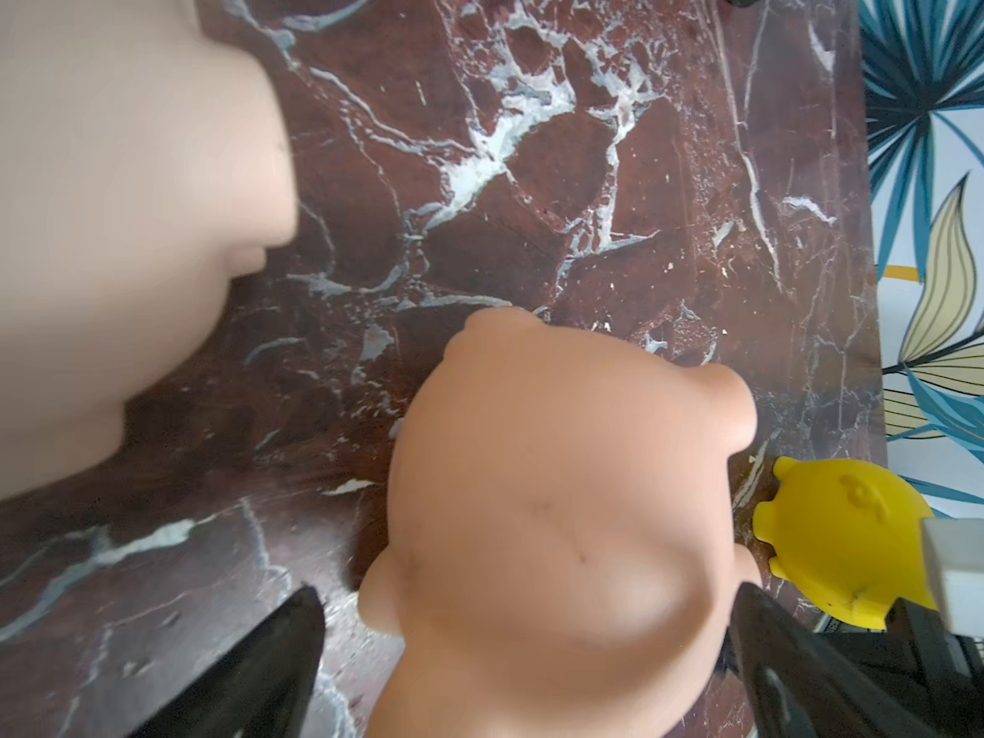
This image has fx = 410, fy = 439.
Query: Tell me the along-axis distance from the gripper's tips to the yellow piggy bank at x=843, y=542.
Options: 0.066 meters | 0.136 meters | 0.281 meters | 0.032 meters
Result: 0.136 meters
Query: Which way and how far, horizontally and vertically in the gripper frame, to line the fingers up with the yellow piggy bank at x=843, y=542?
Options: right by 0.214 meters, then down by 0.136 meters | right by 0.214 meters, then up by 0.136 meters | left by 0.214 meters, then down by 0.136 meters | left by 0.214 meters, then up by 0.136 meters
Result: right by 0.214 meters, then down by 0.136 meters
